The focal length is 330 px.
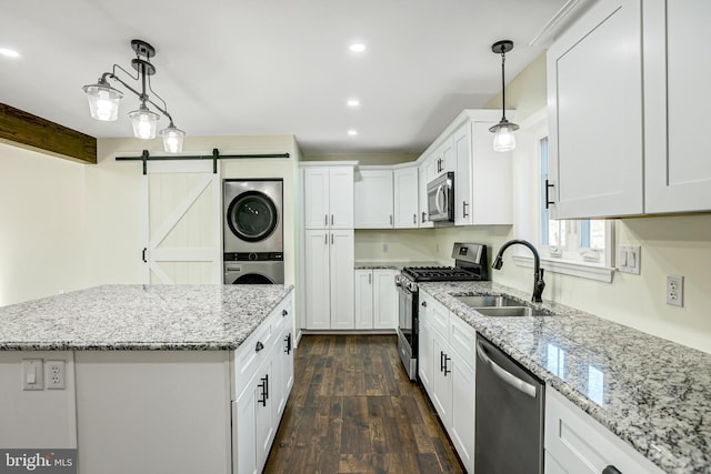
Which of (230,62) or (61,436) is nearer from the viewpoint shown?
(61,436)

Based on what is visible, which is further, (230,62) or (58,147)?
(58,147)

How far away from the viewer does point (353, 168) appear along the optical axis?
4340 mm

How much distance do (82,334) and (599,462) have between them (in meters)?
1.82

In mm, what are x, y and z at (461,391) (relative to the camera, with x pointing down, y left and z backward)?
(835, -574, -1802)

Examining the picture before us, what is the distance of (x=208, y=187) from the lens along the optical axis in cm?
393

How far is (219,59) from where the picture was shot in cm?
221

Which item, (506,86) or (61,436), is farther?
(506,86)

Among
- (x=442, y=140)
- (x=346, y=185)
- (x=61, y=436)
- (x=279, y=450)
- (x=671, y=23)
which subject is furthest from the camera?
(x=346, y=185)

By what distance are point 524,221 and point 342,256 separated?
2351 millimetres

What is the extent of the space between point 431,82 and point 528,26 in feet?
2.63

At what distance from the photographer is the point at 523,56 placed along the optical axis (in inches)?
85.8

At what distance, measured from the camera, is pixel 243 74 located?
2436mm

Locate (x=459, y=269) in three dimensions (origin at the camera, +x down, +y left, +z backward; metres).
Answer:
(0.32, -1.04, -3.34)

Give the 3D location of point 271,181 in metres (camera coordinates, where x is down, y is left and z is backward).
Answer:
(-0.64, 0.97, -3.87)

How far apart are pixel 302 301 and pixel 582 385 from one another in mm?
3633

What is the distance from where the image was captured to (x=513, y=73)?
2.42 meters

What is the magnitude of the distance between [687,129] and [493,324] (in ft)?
3.16

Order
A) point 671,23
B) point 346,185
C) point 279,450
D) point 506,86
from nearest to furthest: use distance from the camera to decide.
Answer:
point 671,23, point 279,450, point 506,86, point 346,185

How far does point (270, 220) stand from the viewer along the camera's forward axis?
12.7 feet

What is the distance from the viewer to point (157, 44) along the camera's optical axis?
2035 millimetres

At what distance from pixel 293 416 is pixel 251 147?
2.90 meters

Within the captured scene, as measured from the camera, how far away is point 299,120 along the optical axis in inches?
134
